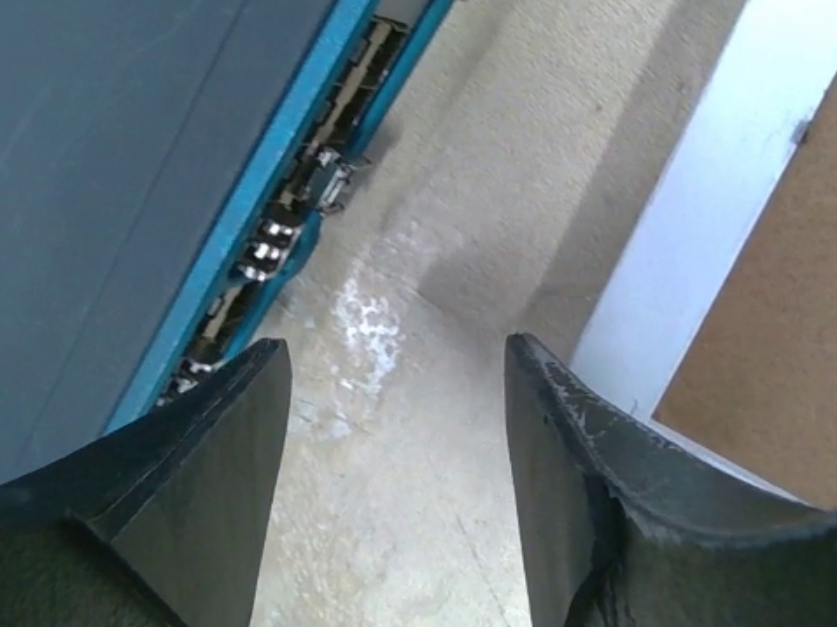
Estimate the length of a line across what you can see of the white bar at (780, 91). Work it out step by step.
Physical size: about 2.1 cm
Opposite edges: (719, 59), (815, 110)
Size in the image = sqrt((815 - 719)^2 + (110 - 59)^2) = 109 px
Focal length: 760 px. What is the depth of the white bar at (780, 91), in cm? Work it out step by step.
Depth = focal length * physical size / size in the image = 760 * 2.1 / 109 = 14.6 cm
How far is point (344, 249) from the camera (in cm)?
18.5
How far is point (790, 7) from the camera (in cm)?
14.3
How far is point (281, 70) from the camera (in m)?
0.132
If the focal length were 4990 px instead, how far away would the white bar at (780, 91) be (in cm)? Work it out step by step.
Depth = focal length * physical size / size in the image = 4990 * 2.1 / 109 = 96.1 cm
